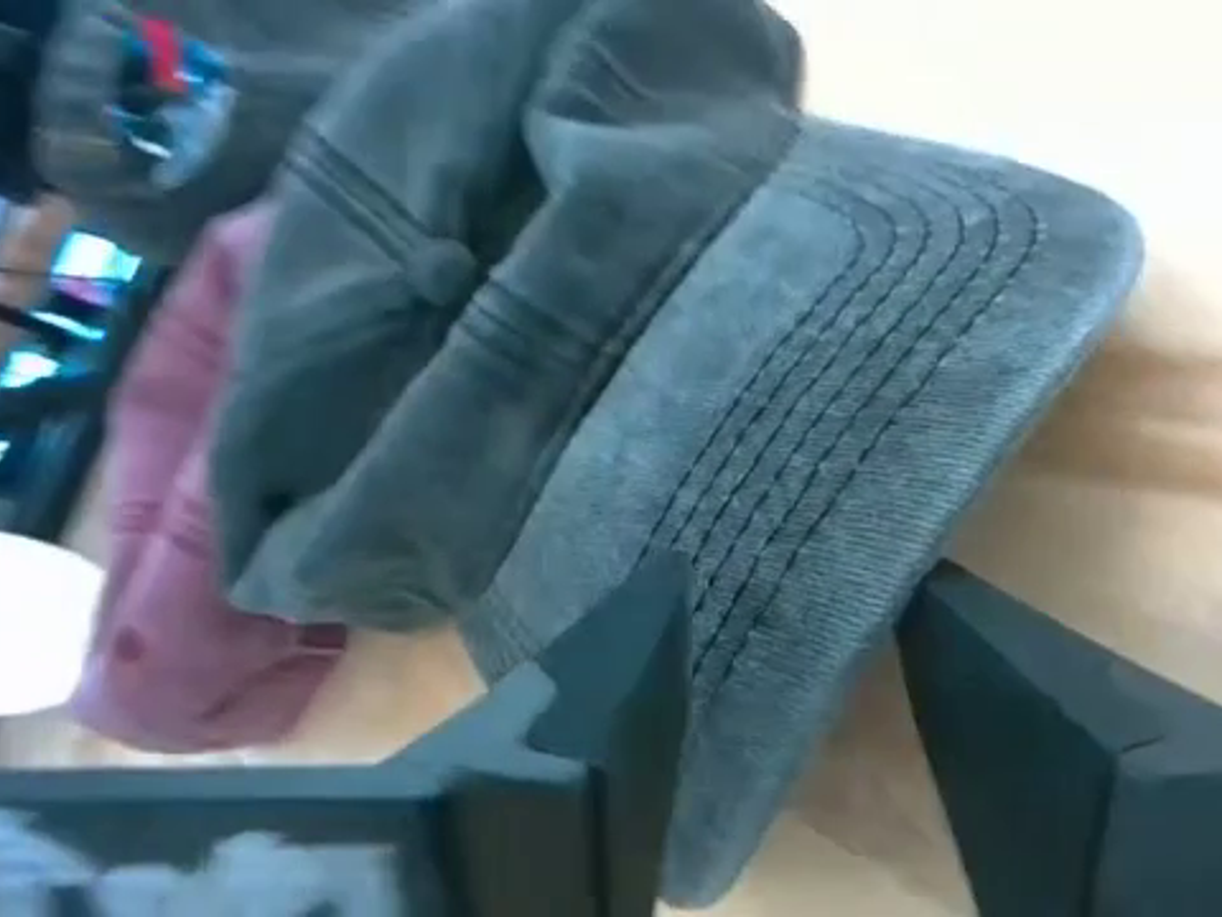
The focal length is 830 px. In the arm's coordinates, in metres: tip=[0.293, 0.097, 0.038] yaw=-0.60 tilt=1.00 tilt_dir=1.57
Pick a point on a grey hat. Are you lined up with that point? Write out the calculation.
Grey hat: at (683, 383)
Going straight down, the gripper lands at: (810, 599)
Offset right in the image ≈ -0.016 m
Offset up in the image ≈ 0.034 m
Image right, in the arm's axes = (cos(yaw), sin(yaw)) = (cos(-0.60), sin(-0.60)) = (0.825, -0.565)
Image up, in the arm's axes = (-sin(yaw), cos(yaw)) = (0.565, 0.825)
Move = offset right × image right + offset up × image up = -0.016 × (0.825, -0.565) + 0.034 × (0.565, 0.825) = (0.006, 0.037) m
New position = tip + move = (0.293, 0.097) + (0.006, 0.037) = (0.299, 0.134) m
Length of the move = √(0.006² + 0.037²) = 0.037 m
Lined up (within 0.02 m)? 0.037 ≥ 0.02, so no
